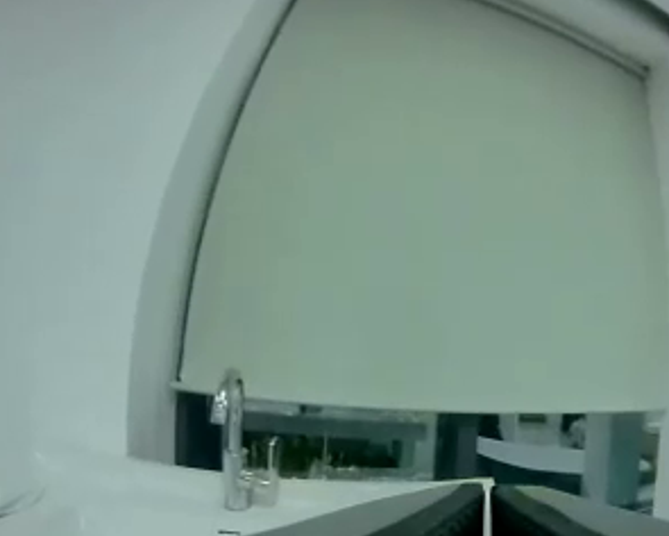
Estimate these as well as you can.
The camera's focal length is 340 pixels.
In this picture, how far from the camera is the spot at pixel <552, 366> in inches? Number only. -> 32.5
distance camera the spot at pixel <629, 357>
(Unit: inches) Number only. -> 31.9
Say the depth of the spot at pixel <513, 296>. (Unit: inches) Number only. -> 34.8
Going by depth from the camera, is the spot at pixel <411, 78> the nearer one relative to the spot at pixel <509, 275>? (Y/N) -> N.
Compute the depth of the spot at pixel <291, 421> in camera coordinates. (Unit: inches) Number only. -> 55.5
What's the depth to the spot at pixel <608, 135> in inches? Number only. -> 40.3
